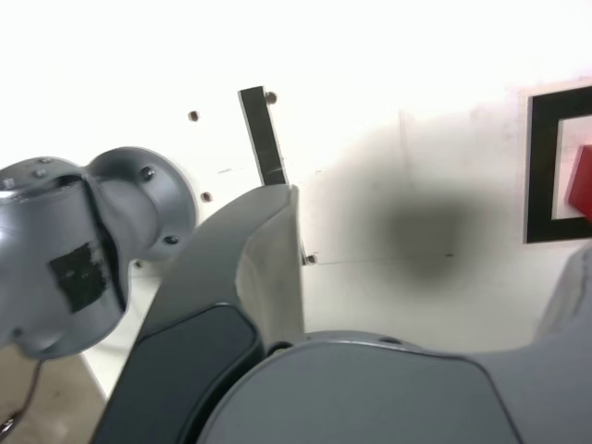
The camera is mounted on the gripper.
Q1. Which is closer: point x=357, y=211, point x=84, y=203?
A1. Point x=84, y=203.

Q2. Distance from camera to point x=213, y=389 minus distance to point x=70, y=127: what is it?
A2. About -24.4cm.

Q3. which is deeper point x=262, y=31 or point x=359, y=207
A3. Point x=359, y=207.

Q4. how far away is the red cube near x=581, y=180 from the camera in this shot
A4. About 23.2cm.

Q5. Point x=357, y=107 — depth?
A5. About 25.3cm.

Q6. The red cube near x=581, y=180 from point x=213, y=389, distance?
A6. About 27.0cm.

